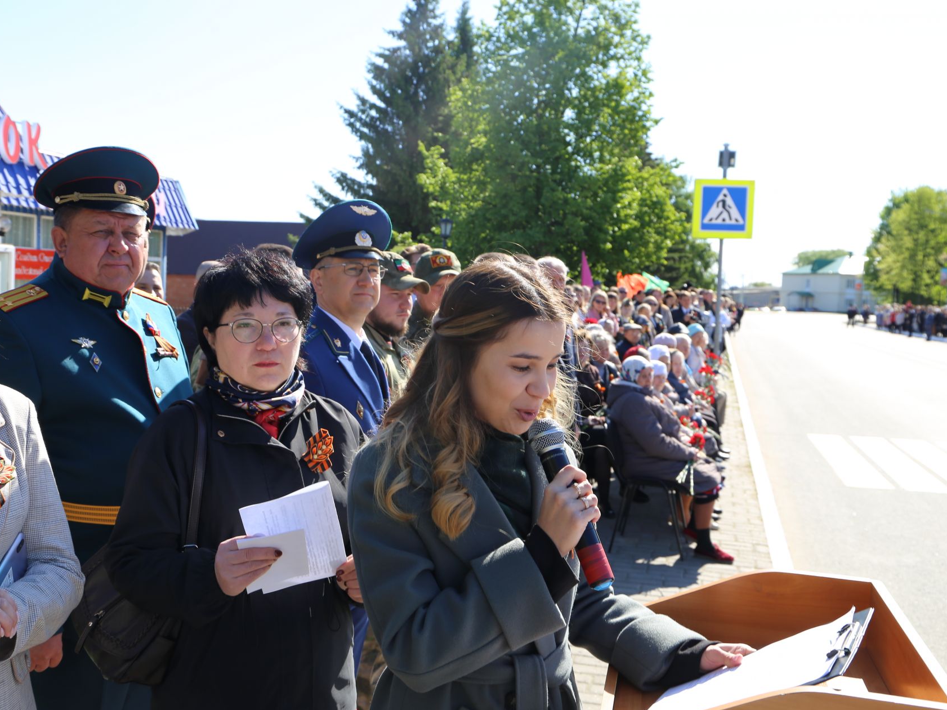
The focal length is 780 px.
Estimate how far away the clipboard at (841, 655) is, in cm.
170.9
